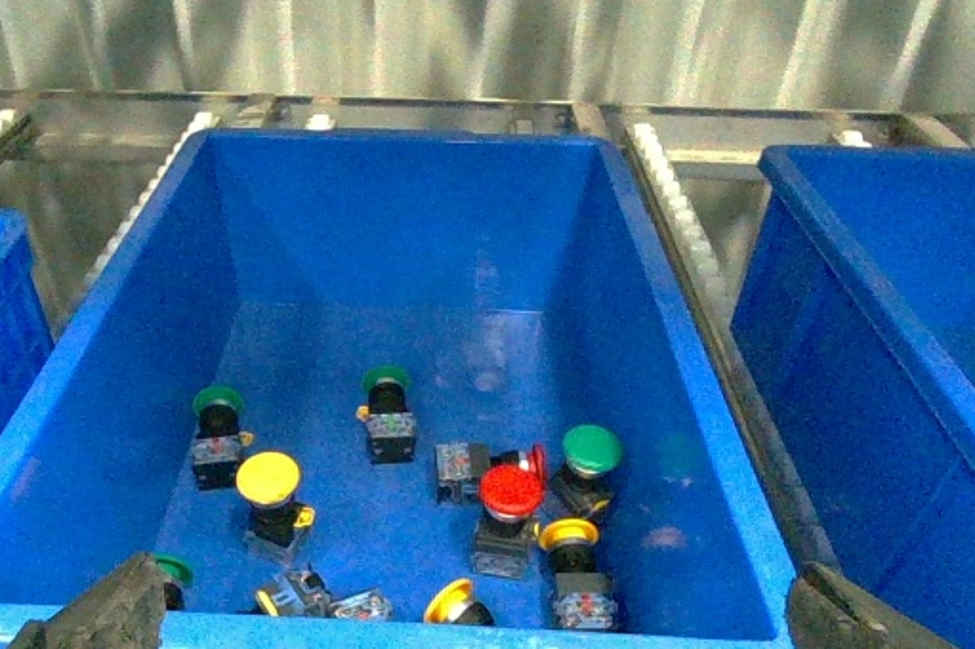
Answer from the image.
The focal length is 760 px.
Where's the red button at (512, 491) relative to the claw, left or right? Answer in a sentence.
With the gripper as reference, the red button at (512, 491) sits to the right.
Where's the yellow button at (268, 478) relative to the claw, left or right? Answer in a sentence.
With the gripper as reference, the yellow button at (268, 478) sits to the left.
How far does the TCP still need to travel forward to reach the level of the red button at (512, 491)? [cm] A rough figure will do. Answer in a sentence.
Along where the gripper points, the separation between its tips and the red button at (512, 491) is 33 centimeters.
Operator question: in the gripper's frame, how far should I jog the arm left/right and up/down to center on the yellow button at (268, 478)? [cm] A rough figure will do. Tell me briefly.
Move 9 centimeters to the left and 22 centimeters down.
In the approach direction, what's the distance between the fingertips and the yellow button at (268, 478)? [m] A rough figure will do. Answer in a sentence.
Ignoring sideways offset, the yellow button at (268, 478) is ahead of the fingertips along the tool axis by 0.34 meters.
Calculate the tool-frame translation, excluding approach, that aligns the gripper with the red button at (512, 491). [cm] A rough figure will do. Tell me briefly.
You'd move 7 centimeters to the right and 22 centimeters down.
